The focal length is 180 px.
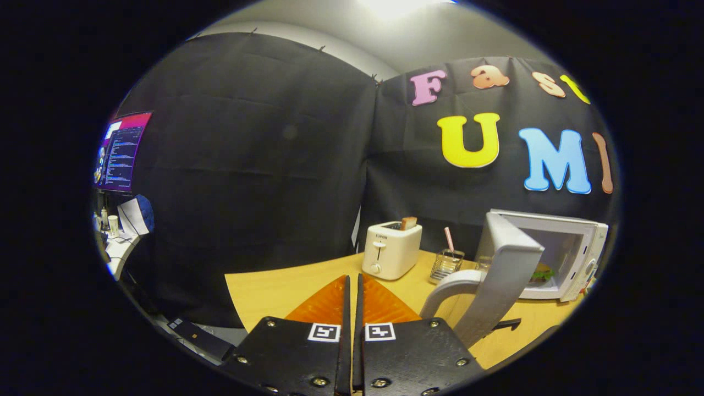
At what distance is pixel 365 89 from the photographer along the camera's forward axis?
3.330 ft

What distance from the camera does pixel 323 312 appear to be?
0.277 ft

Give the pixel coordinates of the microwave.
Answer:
[555,250]

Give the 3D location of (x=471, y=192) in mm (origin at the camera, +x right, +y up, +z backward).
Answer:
(473, 62, -638)

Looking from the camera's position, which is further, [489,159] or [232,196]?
[232,196]

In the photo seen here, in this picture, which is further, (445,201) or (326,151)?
(326,151)

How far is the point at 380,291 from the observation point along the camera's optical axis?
0.366 ft

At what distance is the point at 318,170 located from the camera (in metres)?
0.890

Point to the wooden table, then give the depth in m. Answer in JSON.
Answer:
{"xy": [274, 289], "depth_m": 0.349}

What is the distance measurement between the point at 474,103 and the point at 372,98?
71.1cm

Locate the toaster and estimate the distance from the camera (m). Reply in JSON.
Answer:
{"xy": [390, 250], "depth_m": 0.459}

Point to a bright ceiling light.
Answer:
(396, 6)

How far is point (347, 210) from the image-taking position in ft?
3.304

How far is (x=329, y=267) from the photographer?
1.766 feet

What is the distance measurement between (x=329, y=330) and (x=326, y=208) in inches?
34.87

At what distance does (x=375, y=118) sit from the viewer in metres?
1.065

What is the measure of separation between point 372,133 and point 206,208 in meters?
1.043

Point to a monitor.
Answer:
[120, 151]

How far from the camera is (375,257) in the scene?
478 millimetres

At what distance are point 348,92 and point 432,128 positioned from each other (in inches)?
23.32

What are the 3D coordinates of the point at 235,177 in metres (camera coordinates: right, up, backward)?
(-0.529, 0.139, -0.649)

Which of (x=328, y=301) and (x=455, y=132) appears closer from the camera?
(x=328, y=301)
